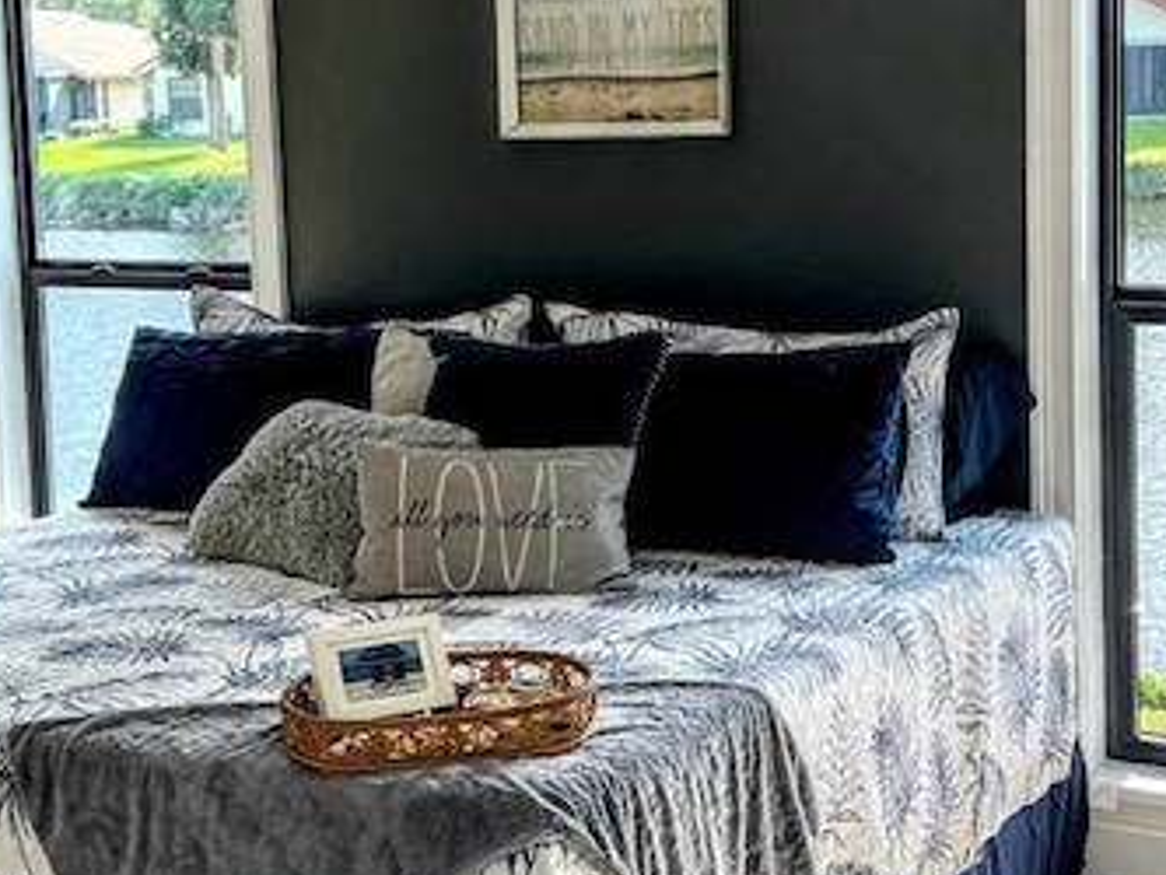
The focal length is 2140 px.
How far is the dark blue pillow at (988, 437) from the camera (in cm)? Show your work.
Edge pixels: (991, 337), (984, 517)
True span ≈ 33.6 cm
Apparent span = sqrt((991 - 984)^2 + (517 - 337)^2) = 180 px
Distance from the camera = focal length * true span / apparent span = 2140 * 33.6 / 180 = 399.5 cm
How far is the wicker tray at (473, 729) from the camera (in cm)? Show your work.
Edge pixels: (279, 727), (598, 695)
True span ≈ 38.7 cm
Apparent span = sqrt((598 - 279)^2 + (727 - 695)^2) = 321 px
Distance from the camera = focal length * true span / apparent span = 2140 * 38.7 / 321 = 258.0 cm
